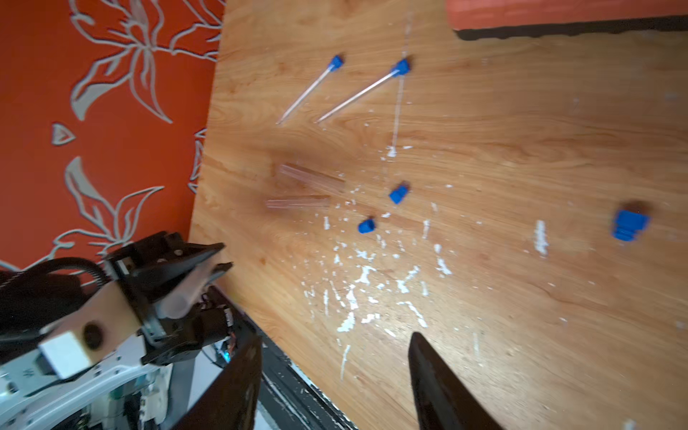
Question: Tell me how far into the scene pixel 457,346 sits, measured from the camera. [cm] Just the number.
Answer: 25.7

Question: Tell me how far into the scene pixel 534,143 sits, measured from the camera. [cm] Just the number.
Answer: 22.6

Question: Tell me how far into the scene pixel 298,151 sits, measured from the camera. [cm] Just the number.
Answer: 42.5

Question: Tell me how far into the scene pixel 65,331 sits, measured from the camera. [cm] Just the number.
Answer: 17.4

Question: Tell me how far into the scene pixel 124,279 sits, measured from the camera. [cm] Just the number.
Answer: 23.0

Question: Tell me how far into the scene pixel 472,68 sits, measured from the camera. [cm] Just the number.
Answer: 26.1

